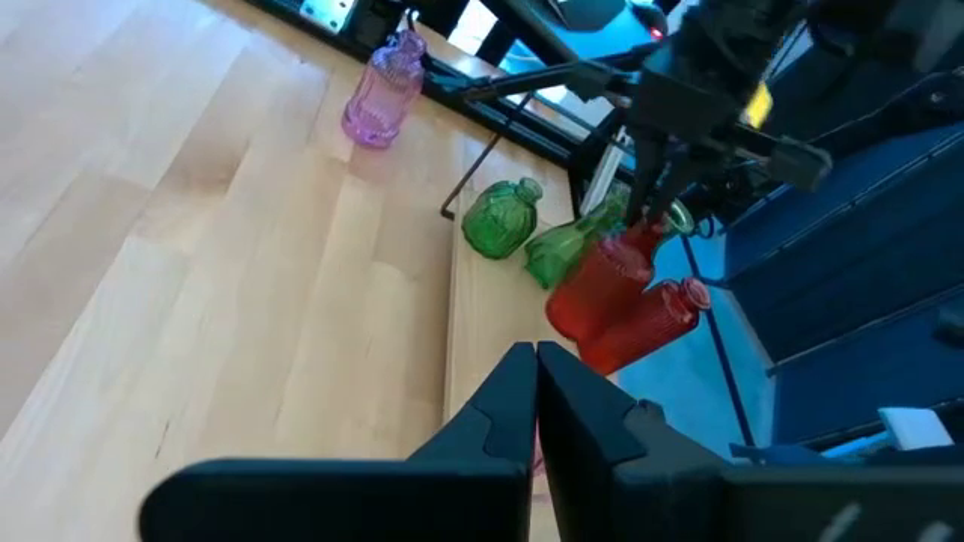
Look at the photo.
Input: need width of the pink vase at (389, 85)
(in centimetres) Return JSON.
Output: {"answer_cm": 5.7}
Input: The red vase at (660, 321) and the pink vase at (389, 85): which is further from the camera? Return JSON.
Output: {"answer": "pink vase"}
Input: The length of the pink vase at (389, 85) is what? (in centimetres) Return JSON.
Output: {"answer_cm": 13.3}
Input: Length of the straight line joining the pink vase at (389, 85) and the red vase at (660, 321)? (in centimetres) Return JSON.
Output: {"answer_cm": 36.3}
